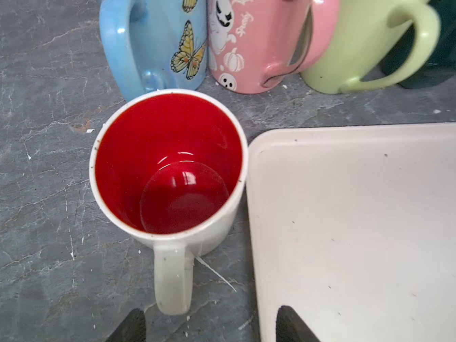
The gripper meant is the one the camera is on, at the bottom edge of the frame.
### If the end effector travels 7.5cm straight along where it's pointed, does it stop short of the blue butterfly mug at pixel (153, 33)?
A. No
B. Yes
B

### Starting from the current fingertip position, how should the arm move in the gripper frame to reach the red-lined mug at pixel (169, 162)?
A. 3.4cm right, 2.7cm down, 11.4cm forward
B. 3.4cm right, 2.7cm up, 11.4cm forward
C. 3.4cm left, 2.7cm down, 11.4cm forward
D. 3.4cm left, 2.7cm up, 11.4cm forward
D

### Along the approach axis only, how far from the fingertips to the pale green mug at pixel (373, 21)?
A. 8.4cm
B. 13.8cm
B

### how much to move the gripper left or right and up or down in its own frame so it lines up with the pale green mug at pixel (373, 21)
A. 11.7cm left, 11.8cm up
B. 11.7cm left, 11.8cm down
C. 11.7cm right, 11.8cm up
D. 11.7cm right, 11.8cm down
C

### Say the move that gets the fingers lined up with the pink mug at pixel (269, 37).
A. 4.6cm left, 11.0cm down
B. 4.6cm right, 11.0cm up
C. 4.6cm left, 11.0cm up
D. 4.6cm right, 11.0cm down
B

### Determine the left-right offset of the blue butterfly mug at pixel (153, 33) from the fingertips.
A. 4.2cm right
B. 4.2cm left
B

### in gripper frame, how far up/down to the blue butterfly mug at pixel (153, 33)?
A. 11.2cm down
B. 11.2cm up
B

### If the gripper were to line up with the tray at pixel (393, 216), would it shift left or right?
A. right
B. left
A

